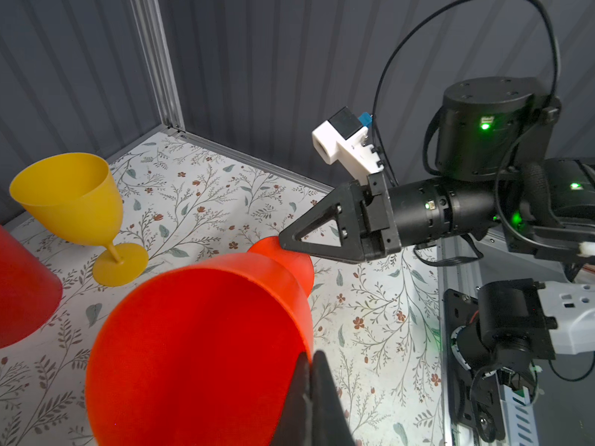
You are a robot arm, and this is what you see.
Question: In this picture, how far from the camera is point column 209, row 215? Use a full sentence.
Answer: From where the picture was taken, point column 209, row 215 is about 49.8 centimetres away.

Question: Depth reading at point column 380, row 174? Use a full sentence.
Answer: The camera sees point column 380, row 174 at a depth of 20.3 centimetres.

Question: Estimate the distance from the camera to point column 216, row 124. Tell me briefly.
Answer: Point column 216, row 124 sits 67.9 centimetres from the camera.

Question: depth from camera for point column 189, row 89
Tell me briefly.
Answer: The camera depth at point column 189, row 89 is 63.7 centimetres.

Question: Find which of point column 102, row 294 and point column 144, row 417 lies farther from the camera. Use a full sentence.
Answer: When point column 102, row 294 and point column 144, row 417 are compared by camera distance, the farther is point column 102, row 294.

